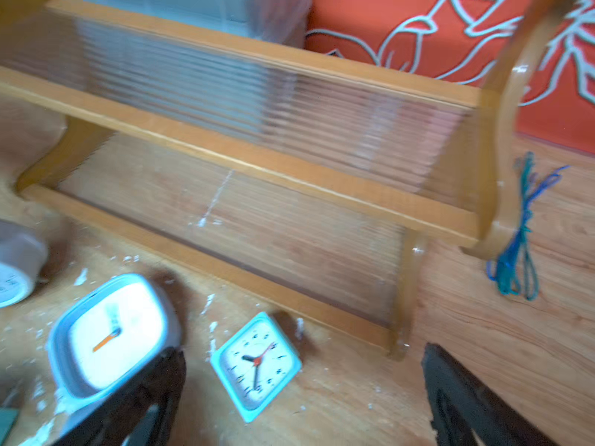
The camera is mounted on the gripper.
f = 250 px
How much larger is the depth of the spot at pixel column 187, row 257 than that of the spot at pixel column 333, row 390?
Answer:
Approximately 0.042 m.
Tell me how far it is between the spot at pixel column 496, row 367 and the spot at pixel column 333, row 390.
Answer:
Approximately 0.165 m.
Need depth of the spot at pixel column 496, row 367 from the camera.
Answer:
Approximately 0.249 m.
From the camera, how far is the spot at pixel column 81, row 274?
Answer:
Approximately 0.295 m.
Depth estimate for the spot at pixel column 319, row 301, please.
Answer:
Approximately 0.258 m.
